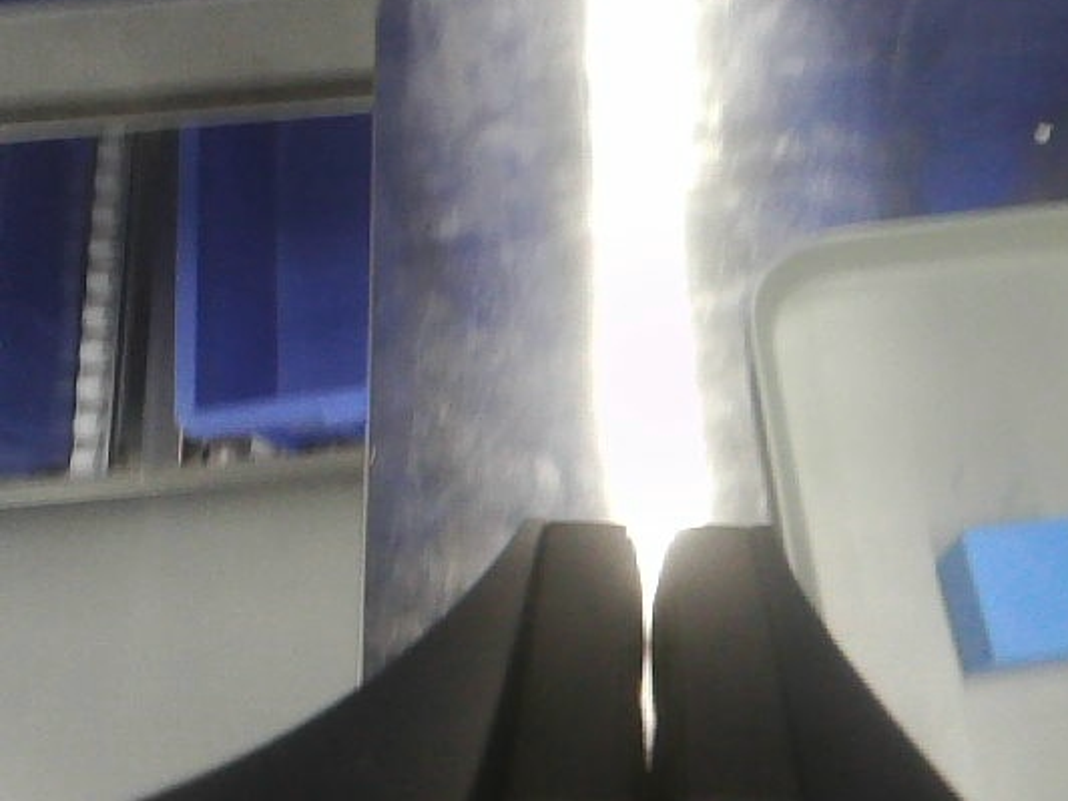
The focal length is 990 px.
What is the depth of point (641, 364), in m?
0.348
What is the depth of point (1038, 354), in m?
0.336
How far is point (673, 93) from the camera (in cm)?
39.9
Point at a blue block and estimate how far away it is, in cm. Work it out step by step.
Position in the image: (1026, 595)
Edges: (1011, 522), (1044, 663)
Apparent size = √((1044 − 1011)² + (663 − 522)²) = 145 px
Actual size ≈ 3.7 cm
Depth = focal length × actual size ÷ apparent size = 990 × 3.7 ÷ 145 = 25.3 cm
